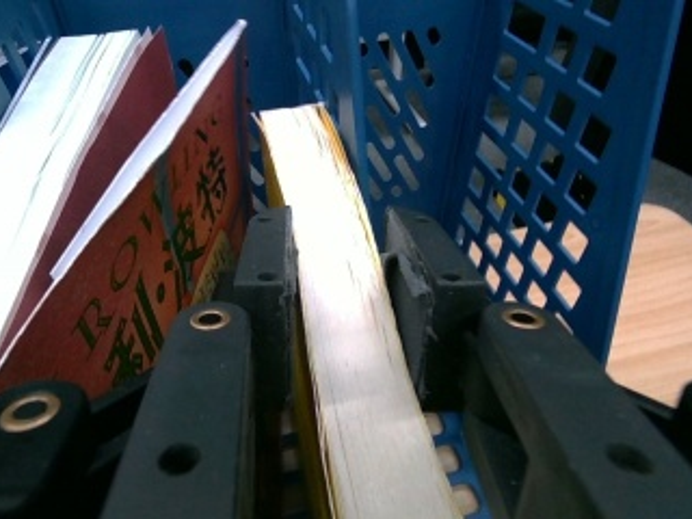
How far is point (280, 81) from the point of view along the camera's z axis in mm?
188

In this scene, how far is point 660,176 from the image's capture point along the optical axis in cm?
131.9

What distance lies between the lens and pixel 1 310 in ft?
0.207

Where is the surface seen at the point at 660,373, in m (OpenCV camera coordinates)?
(0.217, 0.079, 0.342)

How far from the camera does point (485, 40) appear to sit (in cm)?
19.6

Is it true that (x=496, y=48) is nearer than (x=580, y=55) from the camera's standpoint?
No

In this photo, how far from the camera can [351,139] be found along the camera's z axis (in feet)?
0.356

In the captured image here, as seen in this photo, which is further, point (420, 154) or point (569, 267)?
point (420, 154)

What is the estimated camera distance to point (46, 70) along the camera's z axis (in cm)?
11.7

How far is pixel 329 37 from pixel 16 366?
0.339ft

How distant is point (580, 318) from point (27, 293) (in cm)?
17.6

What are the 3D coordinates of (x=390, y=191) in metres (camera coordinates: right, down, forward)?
(0.022, -0.035, 0.246)

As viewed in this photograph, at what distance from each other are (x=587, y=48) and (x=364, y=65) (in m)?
0.084

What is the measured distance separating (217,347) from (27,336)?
29 millimetres

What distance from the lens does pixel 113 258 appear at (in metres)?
0.088

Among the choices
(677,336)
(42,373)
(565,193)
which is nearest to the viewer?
(42,373)

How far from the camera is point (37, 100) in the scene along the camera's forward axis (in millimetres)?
105

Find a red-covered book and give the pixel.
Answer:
(161, 260)
